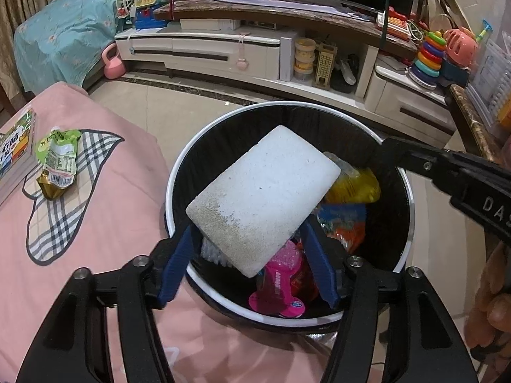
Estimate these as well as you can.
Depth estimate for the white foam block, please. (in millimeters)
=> 104 millimeters
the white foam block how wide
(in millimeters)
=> 47 millimeters
